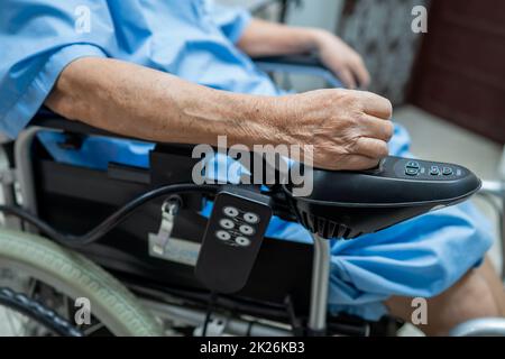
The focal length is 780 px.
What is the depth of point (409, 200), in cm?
81.1
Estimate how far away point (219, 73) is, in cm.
116.4
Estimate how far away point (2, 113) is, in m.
0.931
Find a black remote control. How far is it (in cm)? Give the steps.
Position in the image: (232, 239)
Edges: (214, 291), (249, 191)
Size in pixels = √((249 - 214)² + (291 - 191)²) = 106 px
True size ≈ 12.0 cm
Distance from the camera = focal length × true size / size in pixels = 780 × 12.0 / 106 = 88.3 cm
